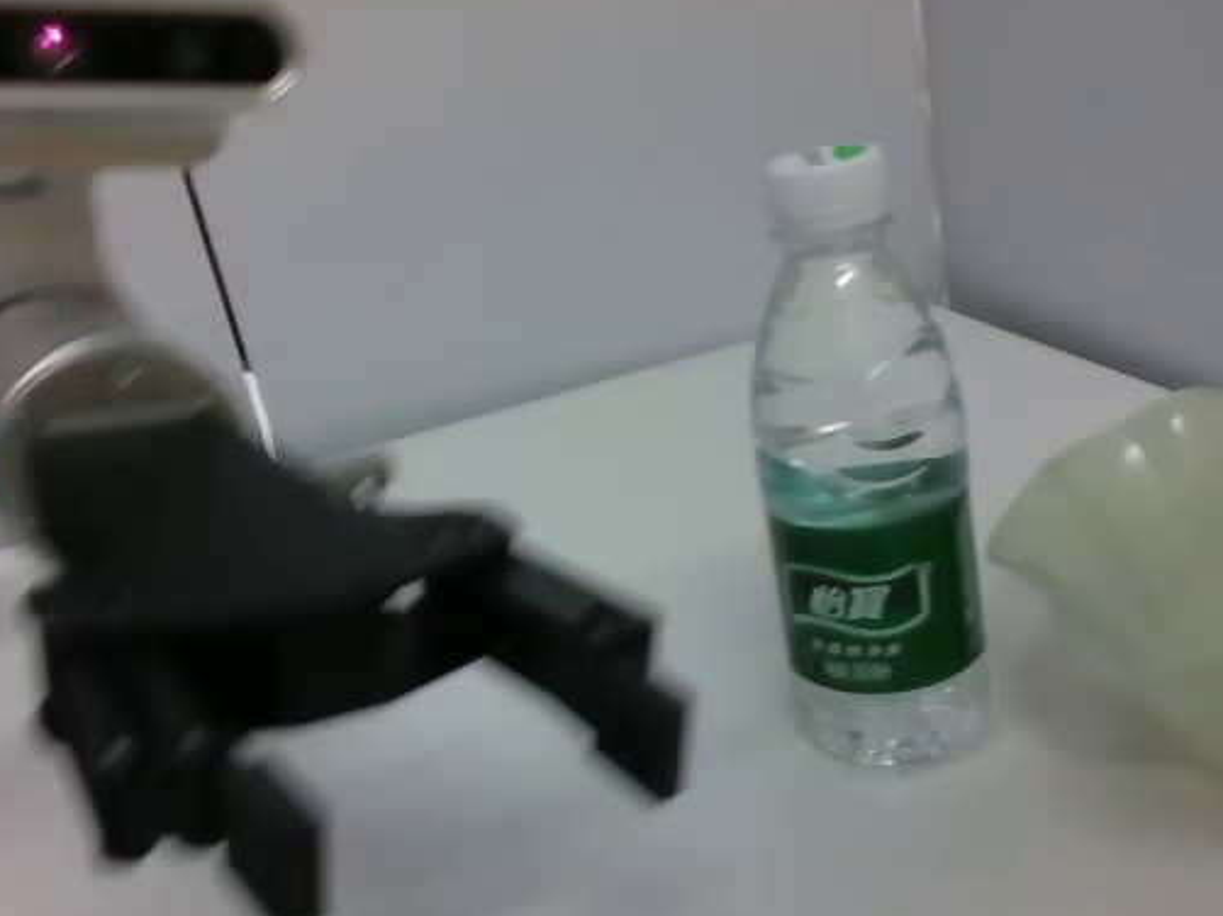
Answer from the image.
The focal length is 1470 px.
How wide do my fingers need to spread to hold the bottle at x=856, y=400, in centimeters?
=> about 5.7 centimeters
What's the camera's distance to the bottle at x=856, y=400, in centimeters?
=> about 39.5 centimeters
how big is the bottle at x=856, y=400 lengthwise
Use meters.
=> about 0.179 meters
